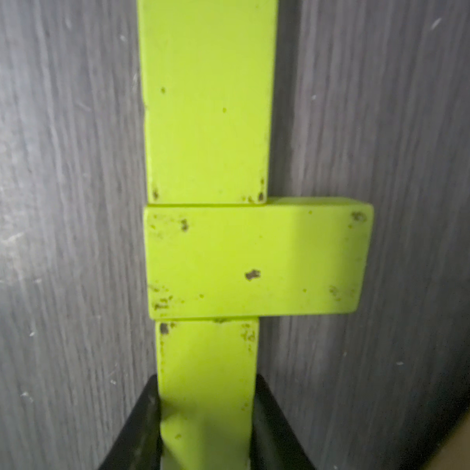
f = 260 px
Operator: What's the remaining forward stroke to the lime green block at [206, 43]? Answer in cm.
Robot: 0.6
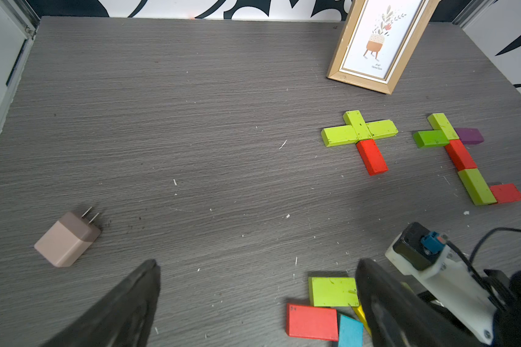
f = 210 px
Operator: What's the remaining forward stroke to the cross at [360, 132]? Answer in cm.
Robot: 29.2
